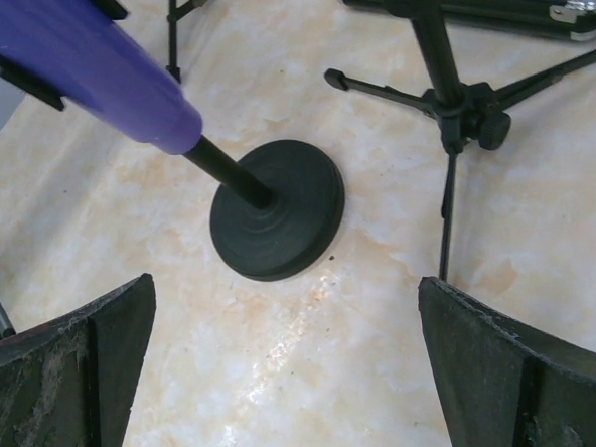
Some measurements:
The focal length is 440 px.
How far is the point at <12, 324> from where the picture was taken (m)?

That's 0.442 meters.

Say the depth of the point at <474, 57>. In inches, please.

Maybe 11.8 inches.

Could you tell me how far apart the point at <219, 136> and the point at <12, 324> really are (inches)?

Around 11.5 inches.

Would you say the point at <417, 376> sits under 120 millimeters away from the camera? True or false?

false

